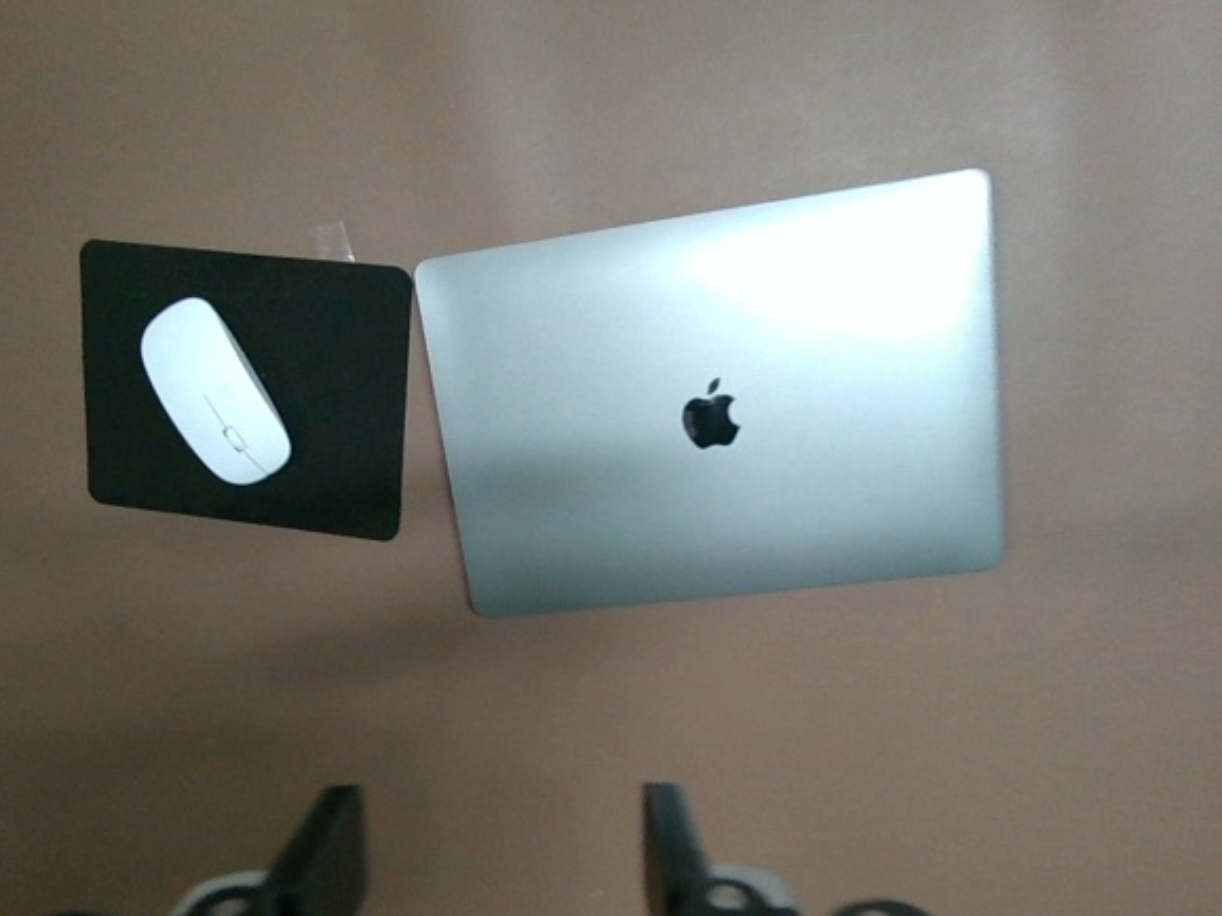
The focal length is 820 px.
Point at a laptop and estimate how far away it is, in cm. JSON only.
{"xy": [743, 399], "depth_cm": 44.8}
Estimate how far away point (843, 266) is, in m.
0.43
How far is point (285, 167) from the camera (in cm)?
45.9
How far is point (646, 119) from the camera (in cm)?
42.9
